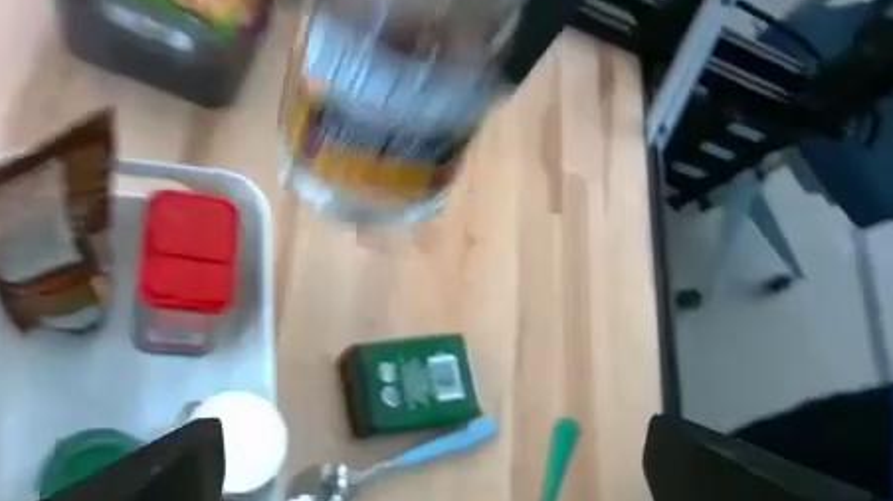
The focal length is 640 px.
What side-to-side motion aligns the claw with the tray @ (78, 397)? Answer in a sentence. In the left-right direction, the tray @ (78, 397) is displaced from the claw by 0.180 m to the left.
Is the brown packet @ (46, 236) leftward or rightward of the gripper? Answer in a sentence. In this image, the brown packet @ (46, 236) sits on the gripper's left.
To get my fingers lined up with the red-lidded jar @ (189, 266), which way and how far do I move sideways? Answer in a sentence. The horizontal offset in the image from the tool tip to the red-lidded jar @ (189, 266) is 0.105 m to the left.
Along the approach direction, how far must the gripper still advance to reach the brown packet @ (46, 236)? Answer in a sentence. Along the gripper's pointing direction, the brown packet @ (46, 236) lies ahead of the fingertips by 0.218 m.
